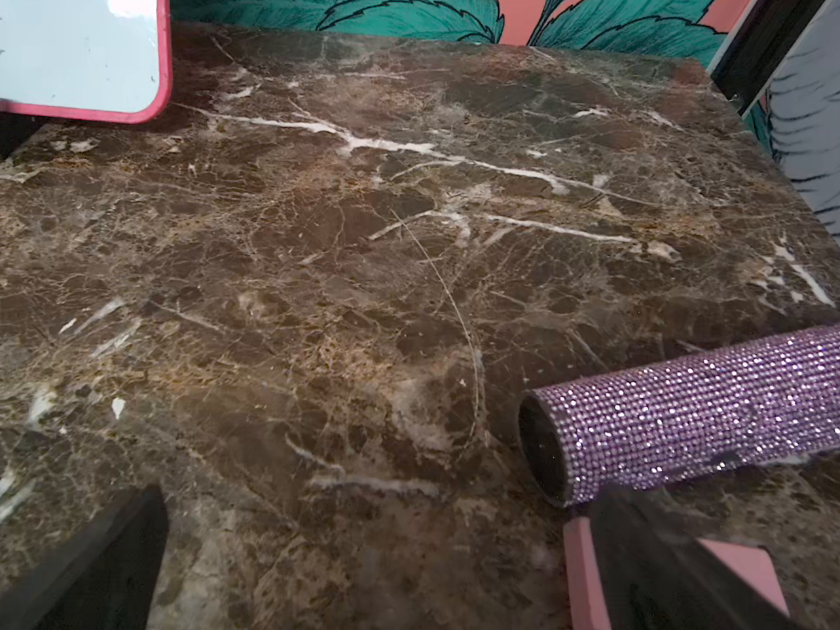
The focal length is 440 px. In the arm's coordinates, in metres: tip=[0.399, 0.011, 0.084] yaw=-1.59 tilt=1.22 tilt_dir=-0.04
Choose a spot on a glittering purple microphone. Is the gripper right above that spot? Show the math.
Glittering purple microphone: pixel (820, 388)
Spot straight below the gripper: (361, 583)
Gap right in the picture ≈ 0.159 m
Gap up in the picture ≈ 0.049 m
Picture right, in the arm's axes = (cos(yaw), sin(yaw)) = (cos(-1.59), sin(-1.59)) = (-0.019, -1.000)
Picture up, in the arm's axes = (-sin(yaw), cos(yaw)) = (1.000, -0.019)
Move = gap right × picture right + gap up × picture up = 0.159 × (-0.019, -1.000) + 0.049 × (1.000, -0.019) = (0.046, -0.160) m
Target = tip + move = (0.399, 0.011) + (0.046, -0.160) = (0.445, -0.149) m
Distance to move = √(0.046² + (-0.160)²) = 0.166 m
Lined up (within 0.02 m)? 0.166 ≥ 0.02, so no
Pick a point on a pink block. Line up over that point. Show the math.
Pink block: pixel (746, 560)
Spot straight below the gripper: (361, 583)
Gap right in the picture ≈ 0.124 m
Gap up in the picture ≈ 0.005 m
Picture right, in the arm's axes = (cos(yaw), sin(yaw)) = (cos(-1.59), sin(-1.59)) = (-0.019, -1.000)
Picture up, in the arm's axes = (-sin(yaw), cos(yaw)) = (1.000, -0.019)
Move = gap right × picture right + gap up × picture up = 0.124 × (-0.019, -1.000) + 0.005 × (1.000, -0.019) = (0.003, -0.124) m
Target = tip + move = (0.399, 0.011) + (0.003, -0.124) = (0.402, -0.113) m
Distance to move = √(0.003² + (-0.124)²) = 0.124 m
Lined up before the move (within 0.02 m)? 0.124 ≥ 0.02, so no
